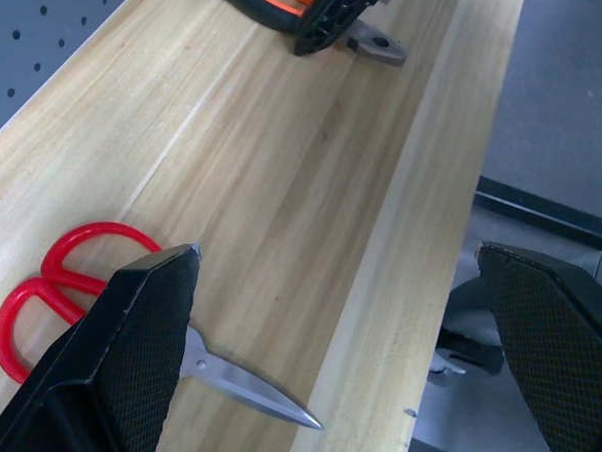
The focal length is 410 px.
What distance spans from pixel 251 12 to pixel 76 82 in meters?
0.134

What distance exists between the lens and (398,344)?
0.211 meters

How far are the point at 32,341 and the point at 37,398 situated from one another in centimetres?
17.6

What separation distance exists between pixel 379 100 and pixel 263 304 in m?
0.160

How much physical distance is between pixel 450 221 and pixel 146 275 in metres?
0.205

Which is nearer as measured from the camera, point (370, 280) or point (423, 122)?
point (370, 280)

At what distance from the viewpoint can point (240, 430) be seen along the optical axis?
0.190 metres

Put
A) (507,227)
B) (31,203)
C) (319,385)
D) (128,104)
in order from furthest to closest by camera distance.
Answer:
(507,227) → (128,104) → (31,203) → (319,385)

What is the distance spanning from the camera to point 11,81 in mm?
252

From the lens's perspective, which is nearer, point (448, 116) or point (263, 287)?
point (263, 287)

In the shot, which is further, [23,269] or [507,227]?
[507,227]

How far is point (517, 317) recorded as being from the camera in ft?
0.277

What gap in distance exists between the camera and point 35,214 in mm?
226

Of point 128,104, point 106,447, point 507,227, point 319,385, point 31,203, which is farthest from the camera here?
point 507,227

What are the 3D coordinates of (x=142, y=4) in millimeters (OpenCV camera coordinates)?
(-121, -169, 306)

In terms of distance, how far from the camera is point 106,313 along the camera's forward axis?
6.7cm

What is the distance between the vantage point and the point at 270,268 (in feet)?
0.732

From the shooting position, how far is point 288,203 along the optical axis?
0.240 metres

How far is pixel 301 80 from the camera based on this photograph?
11.11 inches

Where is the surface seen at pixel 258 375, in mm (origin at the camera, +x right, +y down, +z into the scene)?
(-21, 73, 200)

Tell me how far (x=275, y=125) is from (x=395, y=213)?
0.096 metres

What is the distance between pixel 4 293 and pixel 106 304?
0.182m

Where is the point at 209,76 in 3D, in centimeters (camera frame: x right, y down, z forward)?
(-6.3, -10.3, 27.8)
